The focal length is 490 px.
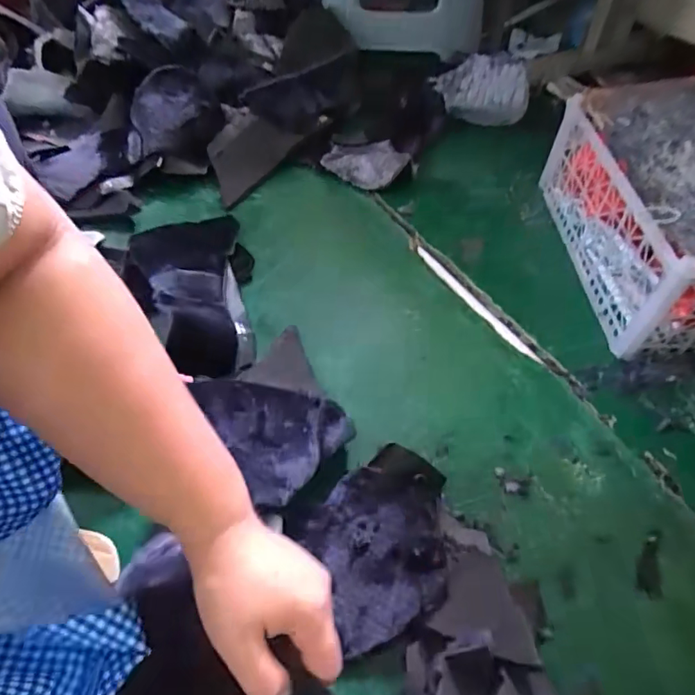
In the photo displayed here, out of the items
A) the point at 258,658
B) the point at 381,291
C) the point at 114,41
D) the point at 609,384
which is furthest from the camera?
the point at 114,41

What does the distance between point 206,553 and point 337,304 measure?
1.812 ft

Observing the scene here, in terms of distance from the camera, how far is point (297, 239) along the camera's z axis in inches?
34.18

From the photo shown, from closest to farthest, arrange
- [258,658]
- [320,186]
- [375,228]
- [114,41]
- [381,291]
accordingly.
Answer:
[258,658] → [381,291] → [375,228] → [320,186] → [114,41]

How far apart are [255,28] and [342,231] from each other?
22.88 inches

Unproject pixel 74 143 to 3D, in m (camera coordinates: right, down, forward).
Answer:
(-0.563, -0.420, 1.008)

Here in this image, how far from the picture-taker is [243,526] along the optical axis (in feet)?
0.943

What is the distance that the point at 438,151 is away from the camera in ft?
3.296

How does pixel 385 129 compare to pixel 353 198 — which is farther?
pixel 385 129

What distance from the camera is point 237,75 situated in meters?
1.112

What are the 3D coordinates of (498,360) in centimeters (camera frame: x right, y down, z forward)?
(21.4, 1.8, 69.5)

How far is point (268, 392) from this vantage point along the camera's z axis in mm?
584

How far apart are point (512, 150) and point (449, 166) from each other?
128 mm

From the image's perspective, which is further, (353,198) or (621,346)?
(353,198)

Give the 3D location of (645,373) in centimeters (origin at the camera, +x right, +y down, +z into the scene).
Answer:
(41.1, 3.6, 67.6)

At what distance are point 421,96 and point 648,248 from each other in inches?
26.07

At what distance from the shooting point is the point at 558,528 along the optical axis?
54.1 cm

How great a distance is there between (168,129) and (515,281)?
0.726 meters

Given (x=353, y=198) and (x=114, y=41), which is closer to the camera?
(x=353, y=198)

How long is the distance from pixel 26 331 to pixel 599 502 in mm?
576

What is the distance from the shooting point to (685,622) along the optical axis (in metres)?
0.495

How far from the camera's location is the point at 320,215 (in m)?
0.924

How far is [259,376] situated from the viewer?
0.650 meters
